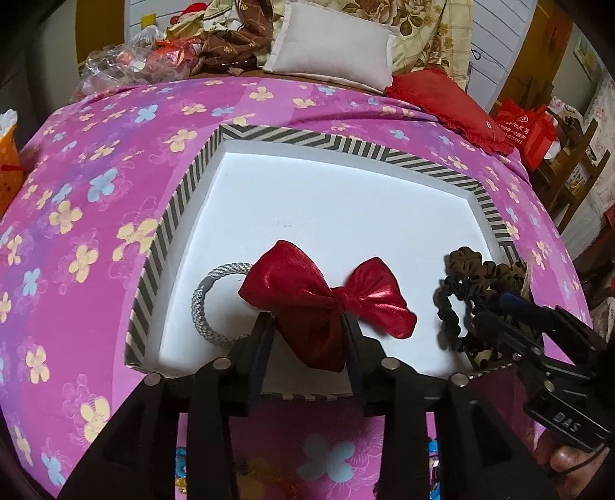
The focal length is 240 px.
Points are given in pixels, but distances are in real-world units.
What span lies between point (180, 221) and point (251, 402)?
0.137 metres

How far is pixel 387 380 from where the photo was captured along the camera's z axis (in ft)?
0.228

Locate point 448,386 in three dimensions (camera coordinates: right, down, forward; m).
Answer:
(0.047, 0.043, 0.061)

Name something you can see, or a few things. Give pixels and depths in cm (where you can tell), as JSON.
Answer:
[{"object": "red bag", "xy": [526, 127]}, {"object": "black scrunchie", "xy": [448, 311], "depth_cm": 16.4}, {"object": "white pillow", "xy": [330, 50]}, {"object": "red pillow", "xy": [442, 96], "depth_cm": 46.5}, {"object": "grey braided hair tie", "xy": [198, 307]}, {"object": "red bow", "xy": [326, 299], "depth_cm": 12.1}]

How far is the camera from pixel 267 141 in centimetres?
22.2

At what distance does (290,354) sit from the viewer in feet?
0.454

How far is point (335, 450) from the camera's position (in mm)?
110

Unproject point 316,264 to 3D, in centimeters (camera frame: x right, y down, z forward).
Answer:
(0.7, 0.4, 17.7)

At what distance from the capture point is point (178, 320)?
134 millimetres

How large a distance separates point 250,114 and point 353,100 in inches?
8.65

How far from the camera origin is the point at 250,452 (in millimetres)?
102

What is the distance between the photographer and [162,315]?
0.129 meters

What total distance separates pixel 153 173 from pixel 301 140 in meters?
0.162

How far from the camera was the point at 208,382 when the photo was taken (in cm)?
6.6

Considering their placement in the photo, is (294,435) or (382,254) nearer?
(294,435)

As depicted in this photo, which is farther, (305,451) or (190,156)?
(190,156)

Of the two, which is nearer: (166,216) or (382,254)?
(166,216)

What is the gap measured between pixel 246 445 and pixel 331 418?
0.055 meters
